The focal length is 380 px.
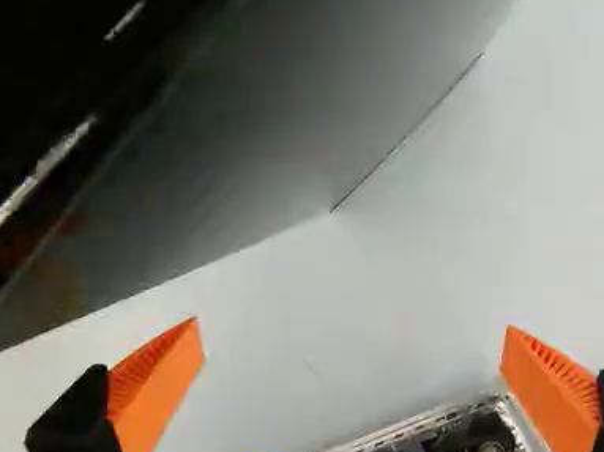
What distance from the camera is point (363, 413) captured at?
862 millimetres

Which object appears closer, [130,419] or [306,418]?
[130,419]

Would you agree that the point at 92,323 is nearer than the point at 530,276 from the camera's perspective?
No

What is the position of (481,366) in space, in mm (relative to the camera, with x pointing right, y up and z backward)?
(412, -322, -792)

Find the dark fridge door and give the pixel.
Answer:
(292, 77)

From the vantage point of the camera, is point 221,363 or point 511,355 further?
point 221,363

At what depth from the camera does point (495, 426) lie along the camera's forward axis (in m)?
0.707

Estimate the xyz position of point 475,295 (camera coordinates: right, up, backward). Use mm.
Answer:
(387, -155, -783)

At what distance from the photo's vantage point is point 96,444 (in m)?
0.115

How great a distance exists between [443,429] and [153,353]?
80.8cm

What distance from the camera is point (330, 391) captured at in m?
0.874

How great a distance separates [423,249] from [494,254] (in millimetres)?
154

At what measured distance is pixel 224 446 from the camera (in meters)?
0.939

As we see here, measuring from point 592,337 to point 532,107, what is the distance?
0.520 metres

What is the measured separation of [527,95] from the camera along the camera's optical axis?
733 mm

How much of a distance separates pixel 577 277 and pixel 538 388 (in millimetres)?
788

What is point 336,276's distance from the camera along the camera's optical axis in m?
0.840

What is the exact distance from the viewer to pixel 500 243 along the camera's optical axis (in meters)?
0.764
